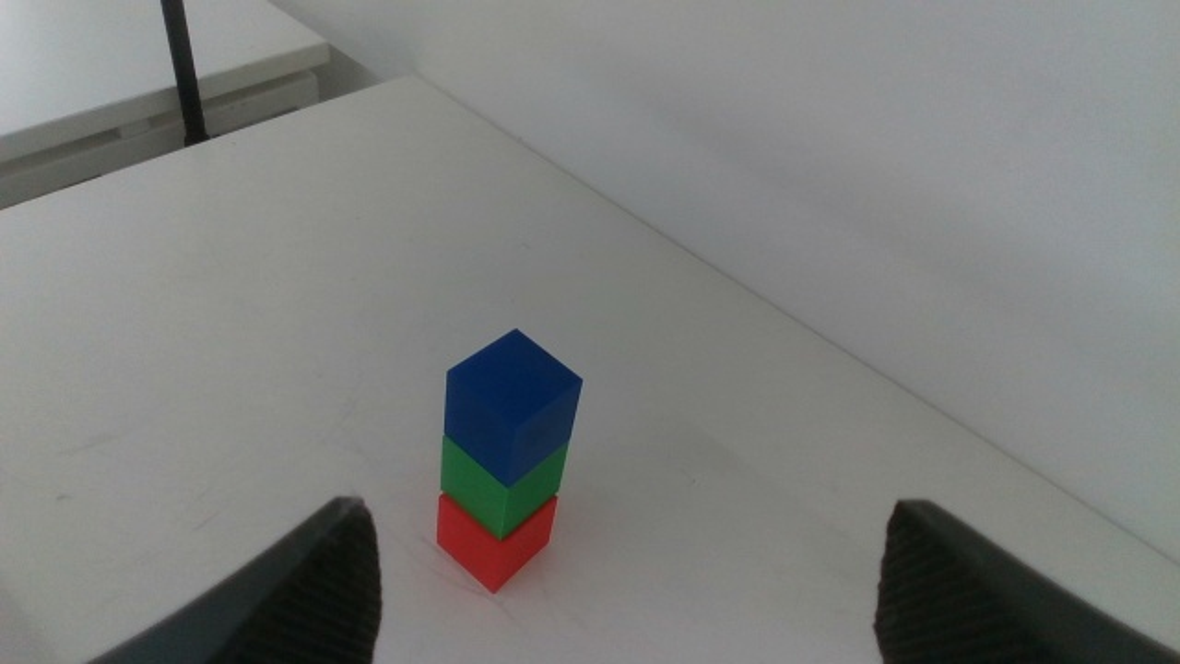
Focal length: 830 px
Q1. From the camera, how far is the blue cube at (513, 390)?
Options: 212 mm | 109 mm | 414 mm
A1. 414 mm

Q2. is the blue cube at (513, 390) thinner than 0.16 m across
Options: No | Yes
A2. Yes

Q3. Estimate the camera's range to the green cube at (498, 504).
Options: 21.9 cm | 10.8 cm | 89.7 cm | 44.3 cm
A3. 44.3 cm

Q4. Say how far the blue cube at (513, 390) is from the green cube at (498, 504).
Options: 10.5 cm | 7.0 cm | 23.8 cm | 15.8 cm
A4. 7.0 cm

